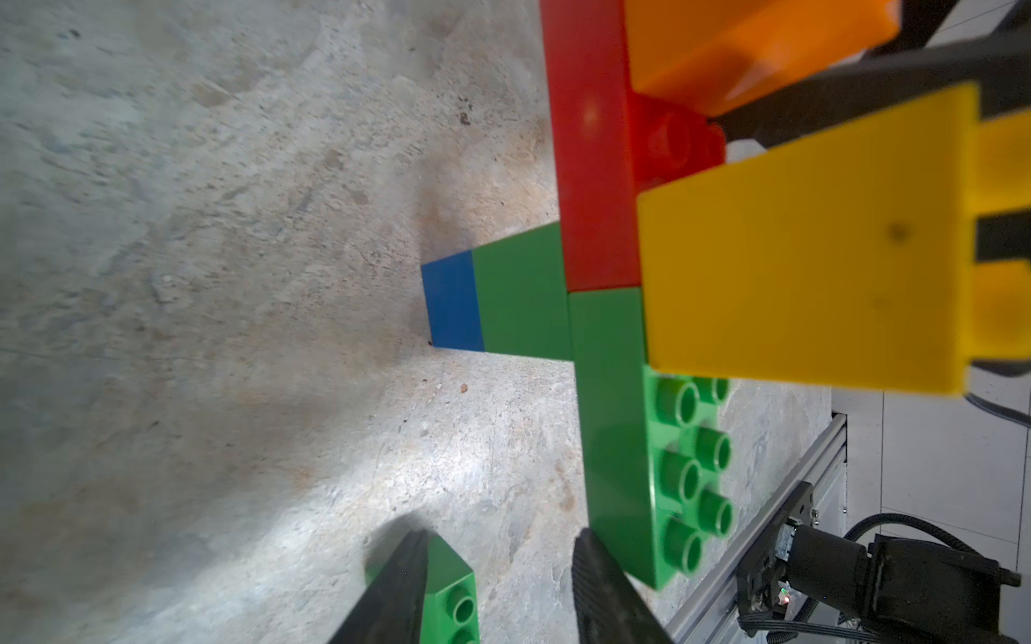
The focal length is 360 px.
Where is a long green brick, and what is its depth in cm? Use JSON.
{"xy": [656, 450], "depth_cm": 7.2}
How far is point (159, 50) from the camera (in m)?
0.096
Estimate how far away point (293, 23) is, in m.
0.113
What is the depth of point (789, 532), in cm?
36.9
